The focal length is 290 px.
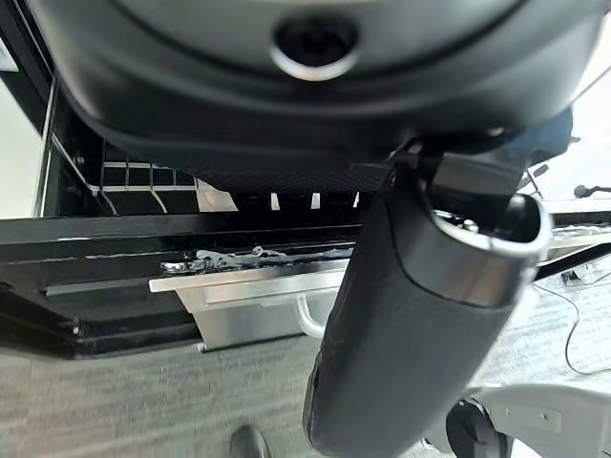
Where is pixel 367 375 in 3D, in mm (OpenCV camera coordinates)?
(13, 38, 82)

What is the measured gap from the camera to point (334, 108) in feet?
0.166

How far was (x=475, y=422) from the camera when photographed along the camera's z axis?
33.5 cm

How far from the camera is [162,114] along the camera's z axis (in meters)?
0.052

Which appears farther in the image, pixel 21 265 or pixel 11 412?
pixel 11 412

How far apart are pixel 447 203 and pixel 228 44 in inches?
2.02

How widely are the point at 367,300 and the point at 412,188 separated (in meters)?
0.030

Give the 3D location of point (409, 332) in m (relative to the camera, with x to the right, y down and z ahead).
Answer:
(0.022, 0.022, 0.070)

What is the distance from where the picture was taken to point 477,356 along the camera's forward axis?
2.84 inches

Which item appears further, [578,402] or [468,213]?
[578,402]

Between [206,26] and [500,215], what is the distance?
66mm

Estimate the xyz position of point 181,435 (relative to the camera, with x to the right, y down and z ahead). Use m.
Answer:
(-0.298, 0.420, 0.621)

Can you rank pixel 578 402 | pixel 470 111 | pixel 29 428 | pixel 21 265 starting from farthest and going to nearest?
pixel 29 428
pixel 578 402
pixel 21 265
pixel 470 111

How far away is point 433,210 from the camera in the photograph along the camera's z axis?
6.6cm

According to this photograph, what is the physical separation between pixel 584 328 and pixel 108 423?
145.2 centimetres

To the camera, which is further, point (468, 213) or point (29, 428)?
point (29, 428)

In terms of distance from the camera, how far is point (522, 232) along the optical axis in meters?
0.063

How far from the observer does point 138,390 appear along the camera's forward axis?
63.6 cm

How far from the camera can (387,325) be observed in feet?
0.235

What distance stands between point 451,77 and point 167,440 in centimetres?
80.2

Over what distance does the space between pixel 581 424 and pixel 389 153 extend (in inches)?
12.99

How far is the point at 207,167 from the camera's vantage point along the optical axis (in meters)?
0.069

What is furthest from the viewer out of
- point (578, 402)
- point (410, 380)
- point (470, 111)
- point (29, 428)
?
point (29, 428)
